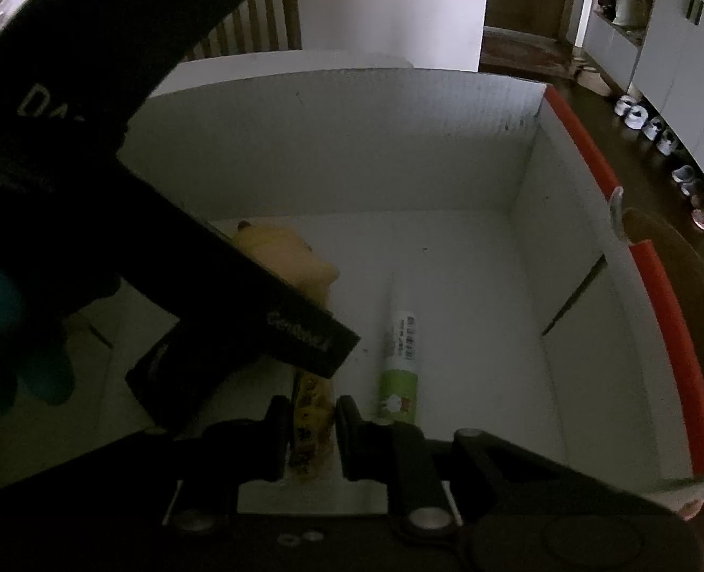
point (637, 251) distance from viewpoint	13 cm
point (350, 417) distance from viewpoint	11 cm
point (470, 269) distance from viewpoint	25 cm
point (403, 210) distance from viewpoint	28 cm
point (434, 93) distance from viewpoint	20 cm
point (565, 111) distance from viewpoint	18 cm
